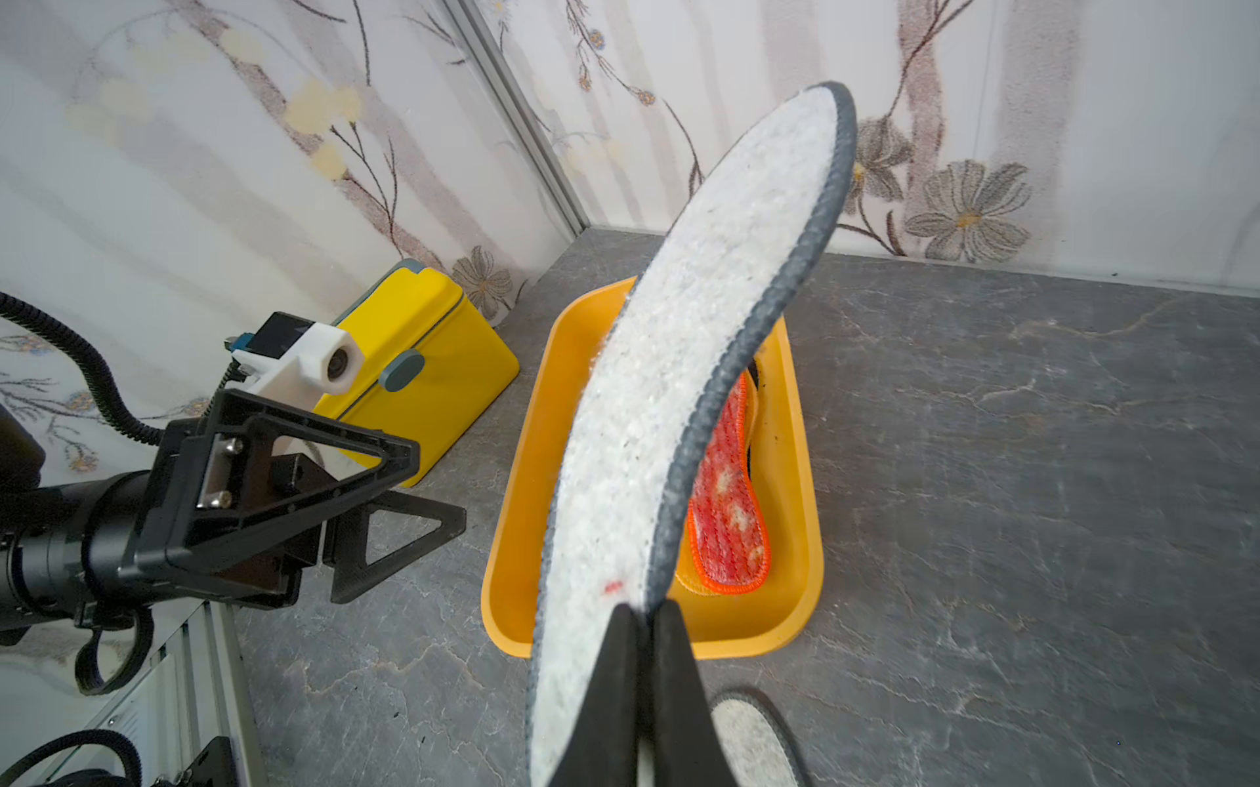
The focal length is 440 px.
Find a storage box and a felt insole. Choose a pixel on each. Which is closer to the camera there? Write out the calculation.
Storage box: at (440, 364), depth ≈ 51.6 cm
Felt insole: at (667, 414), depth ≈ 11.4 cm
Depths: 11.4 < 51.6
Closer: felt insole
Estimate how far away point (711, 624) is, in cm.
31.8
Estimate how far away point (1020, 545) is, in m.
0.281
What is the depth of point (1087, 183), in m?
0.358
